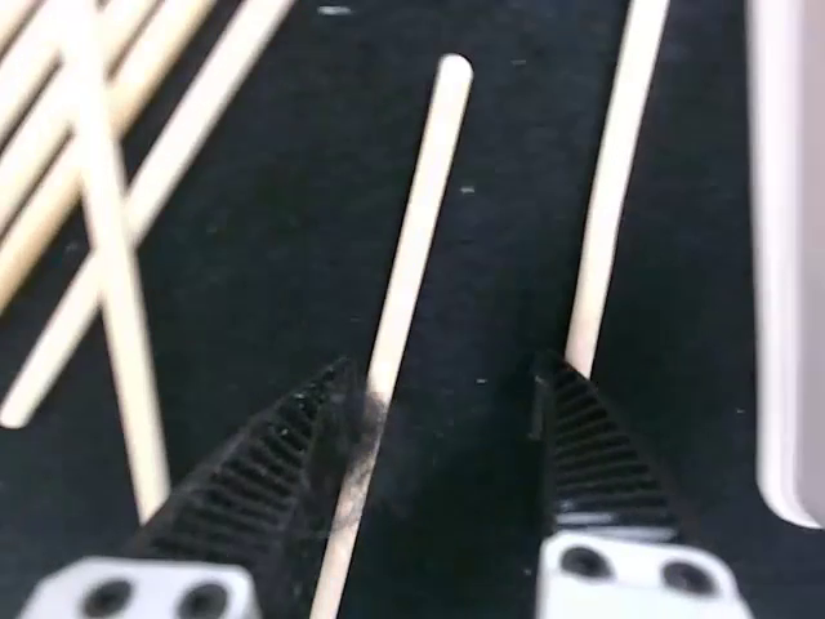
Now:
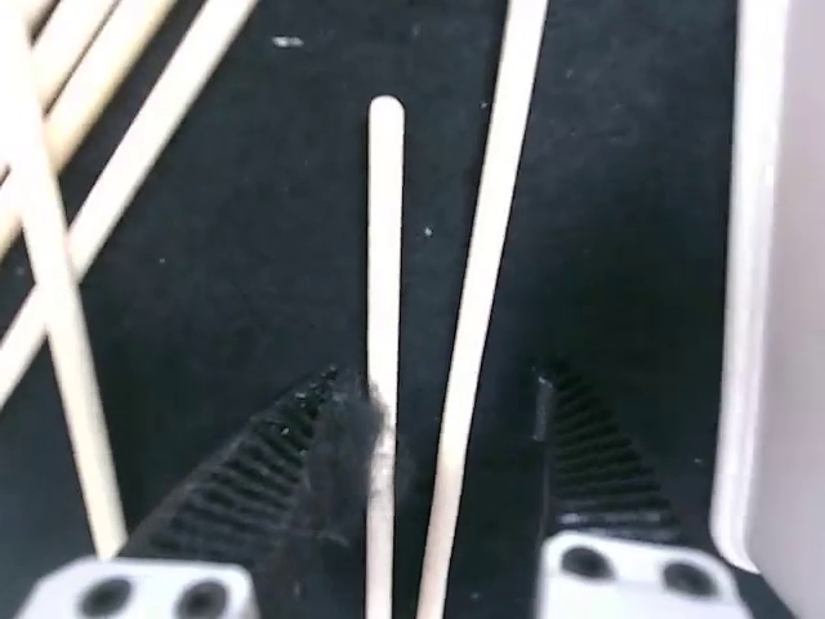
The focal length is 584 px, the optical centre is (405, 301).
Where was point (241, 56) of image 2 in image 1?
[292, 25]
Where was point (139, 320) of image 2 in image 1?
[191, 284]
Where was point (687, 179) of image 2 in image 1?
[716, 132]
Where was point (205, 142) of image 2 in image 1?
[257, 108]
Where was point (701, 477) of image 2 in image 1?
[744, 435]
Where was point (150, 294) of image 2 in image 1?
[202, 258]
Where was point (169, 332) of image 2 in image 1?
[220, 295]
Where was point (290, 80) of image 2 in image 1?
[337, 47]
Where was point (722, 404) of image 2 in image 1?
[760, 358]
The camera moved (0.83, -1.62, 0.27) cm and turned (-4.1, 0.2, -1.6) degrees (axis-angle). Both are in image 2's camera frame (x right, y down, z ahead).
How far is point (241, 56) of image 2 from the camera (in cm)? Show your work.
In image 1: (292, 25)
Lens distortion: small
Corrected for the turn = (292, 25) rotated by (4.1, -0.2, 1.6) degrees = (294, -31)
Parallax in y = -31 - 56 = -87 px
Pixels from centre = -31 - 301 = -332 px
Depth = (focal length * move down - pixels from centre * move ahead) / parallax = (584 * (-1.62) - (-332) * 0.27) / (-87) = (-946.08 - (-89.64)) / (-87) = -856.44 / (-87) = 9.8 cm
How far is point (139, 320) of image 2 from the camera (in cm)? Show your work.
In image 1: (191, 284)
Lens distortion: small
Corrected for the turn = (191, 284) rotated by (4.1, -0.2, 1.6) degrees = (189, 236)
Parallax in y = 236 - 320 = -84 px
Pixels from centre = 236 - 301 = -65 px
Depth = (focal length * move down - pixels from centre * move ahead) / parallax = (584 * (-1.62) - (-65) * 0.27) / (-84) = (-946.08 - (-17.55)) / (-84) = -928.53 / (-84) = 11.1 cm
